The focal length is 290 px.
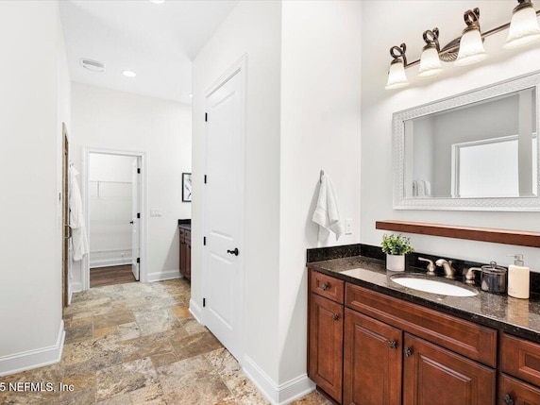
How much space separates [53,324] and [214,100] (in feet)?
7.95

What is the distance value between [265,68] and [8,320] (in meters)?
2.73

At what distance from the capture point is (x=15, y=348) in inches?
89.6

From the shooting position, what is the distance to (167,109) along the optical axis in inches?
195

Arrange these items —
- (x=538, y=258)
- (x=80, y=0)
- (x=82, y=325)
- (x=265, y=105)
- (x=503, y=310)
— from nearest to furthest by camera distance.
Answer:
(x=503, y=310), (x=538, y=258), (x=265, y=105), (x=80, y=0), (x=82, y=325)

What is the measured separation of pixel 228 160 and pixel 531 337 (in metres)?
2.23

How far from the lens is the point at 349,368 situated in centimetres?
172

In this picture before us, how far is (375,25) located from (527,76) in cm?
118

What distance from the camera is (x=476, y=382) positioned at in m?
1.15

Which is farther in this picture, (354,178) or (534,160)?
(354,178)

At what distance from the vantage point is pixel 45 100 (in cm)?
240

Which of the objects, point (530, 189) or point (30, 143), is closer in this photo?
point (530, 189)

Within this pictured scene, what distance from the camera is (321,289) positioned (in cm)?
193

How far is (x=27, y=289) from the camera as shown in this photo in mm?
2320

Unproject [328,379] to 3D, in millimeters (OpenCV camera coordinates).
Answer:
(374, 1135, 1868)

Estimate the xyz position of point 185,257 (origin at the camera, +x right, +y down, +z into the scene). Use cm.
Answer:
(-134, 87, 464)

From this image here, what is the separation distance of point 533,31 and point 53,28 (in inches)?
129

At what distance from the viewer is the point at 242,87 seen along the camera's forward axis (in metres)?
2.36

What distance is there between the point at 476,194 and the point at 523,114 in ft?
1.50

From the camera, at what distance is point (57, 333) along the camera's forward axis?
2.48m

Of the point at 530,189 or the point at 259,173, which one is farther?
the point at 259,173

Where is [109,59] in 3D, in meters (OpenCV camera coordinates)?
(-1.97, -1.75, 3.58)

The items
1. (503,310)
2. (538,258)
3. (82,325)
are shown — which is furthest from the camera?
(82,325)
